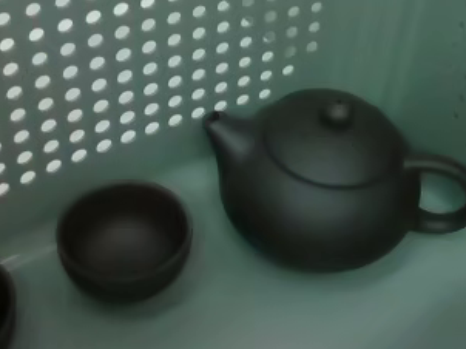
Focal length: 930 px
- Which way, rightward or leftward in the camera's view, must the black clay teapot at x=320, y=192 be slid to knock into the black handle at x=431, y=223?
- Rightward
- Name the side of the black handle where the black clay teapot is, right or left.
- Left
